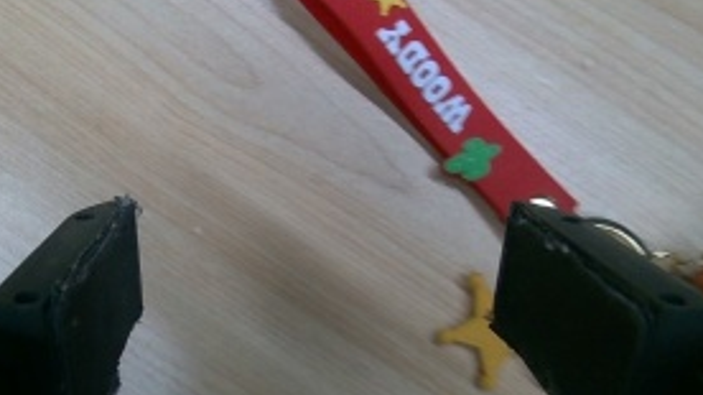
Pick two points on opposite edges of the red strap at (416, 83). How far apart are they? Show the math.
True span ≈ 1.7 cm
Opposite edges: (395, 102), (447, 57)
Span in the image = √((447 - 395)² + (102 - 57)²) = 69 px
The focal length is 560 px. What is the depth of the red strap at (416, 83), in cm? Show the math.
Distance = focal length · true span / span in the image = 560 · 1.7 / 69 = 13.8 cm
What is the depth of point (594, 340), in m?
0.07
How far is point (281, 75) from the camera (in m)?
0.15
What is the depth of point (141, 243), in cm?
14.3
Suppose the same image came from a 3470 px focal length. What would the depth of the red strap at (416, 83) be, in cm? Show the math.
Distance = focal length · true span / span in the image = 3470 · 1.7 / 69 = 85.5 cm
